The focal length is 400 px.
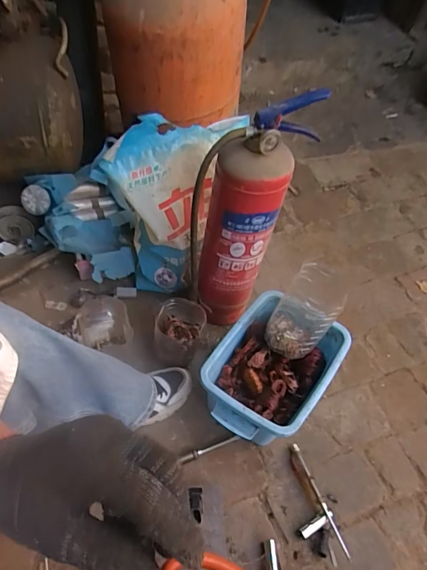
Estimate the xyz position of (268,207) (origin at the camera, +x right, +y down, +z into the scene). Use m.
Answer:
(0.086, -0.116, 0.702)

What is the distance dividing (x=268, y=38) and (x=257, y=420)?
4.596ft

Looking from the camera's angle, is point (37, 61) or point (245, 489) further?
point (37, 61)

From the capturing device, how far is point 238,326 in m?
0.763

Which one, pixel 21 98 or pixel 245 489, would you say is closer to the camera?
pixel 245 489

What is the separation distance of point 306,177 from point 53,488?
1.218 metres

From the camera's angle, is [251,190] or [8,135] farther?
[8,135]

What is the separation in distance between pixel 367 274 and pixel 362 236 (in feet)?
0.451

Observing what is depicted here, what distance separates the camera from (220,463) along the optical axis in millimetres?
725

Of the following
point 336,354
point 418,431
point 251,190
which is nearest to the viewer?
point 251,190

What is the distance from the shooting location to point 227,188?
2.259ft

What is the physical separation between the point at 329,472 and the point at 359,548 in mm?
135

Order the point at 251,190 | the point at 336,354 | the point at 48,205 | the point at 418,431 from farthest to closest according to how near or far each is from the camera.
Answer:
the point at 48,205
the point at 418,431
the point at 336,354
the point at 251,190

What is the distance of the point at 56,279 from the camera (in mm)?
961

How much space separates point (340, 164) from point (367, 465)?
36.08 inches

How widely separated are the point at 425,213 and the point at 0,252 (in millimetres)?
1173

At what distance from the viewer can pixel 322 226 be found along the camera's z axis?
1.175 meters

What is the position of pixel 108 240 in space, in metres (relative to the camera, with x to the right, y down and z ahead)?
(-0.264, -0.097, 0.983)

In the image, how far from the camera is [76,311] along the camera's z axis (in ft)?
2.987

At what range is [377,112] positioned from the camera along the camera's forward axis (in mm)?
1483

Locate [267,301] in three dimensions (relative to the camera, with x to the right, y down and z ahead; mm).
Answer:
(102, 44, 810)

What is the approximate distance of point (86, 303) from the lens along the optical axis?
91.2 centimetres

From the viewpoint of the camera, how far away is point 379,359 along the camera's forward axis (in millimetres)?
921
